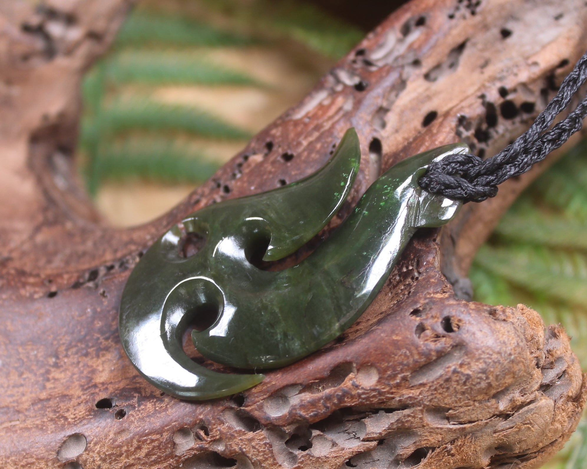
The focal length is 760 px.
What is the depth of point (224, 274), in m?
0.101
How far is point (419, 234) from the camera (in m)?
0.103
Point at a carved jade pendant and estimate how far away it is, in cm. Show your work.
Position in the image: (271, 295)
Edge pixels: (128, 356), (466, 150)
Span in the image = sqrt((466 - 128)^2 + (356 - 150)^2) = 396 px
Physical span: about 5.2 cm
Distance from the camera = focal length * physical span / span in the image = 760 * 5.2 / 396 = 10.0 cm
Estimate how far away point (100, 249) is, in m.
0.123
